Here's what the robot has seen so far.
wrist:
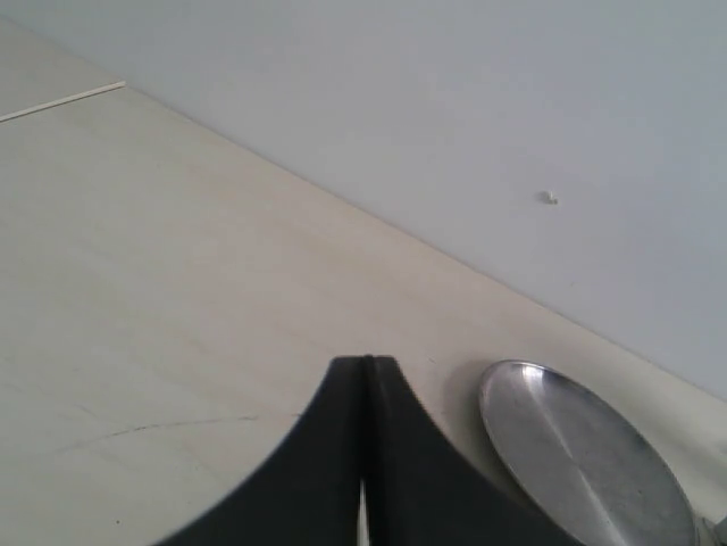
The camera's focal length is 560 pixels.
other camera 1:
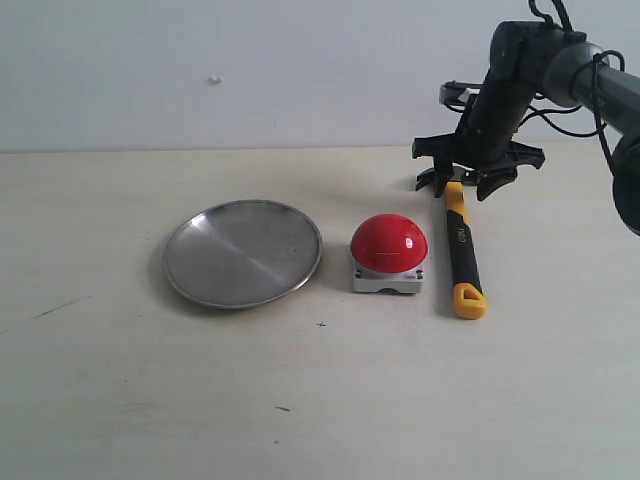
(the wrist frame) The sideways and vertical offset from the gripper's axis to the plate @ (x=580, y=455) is nineteen centimetres right and twenty-six centimetres down.
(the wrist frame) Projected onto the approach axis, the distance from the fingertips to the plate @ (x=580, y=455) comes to twenty-nine centimetres.
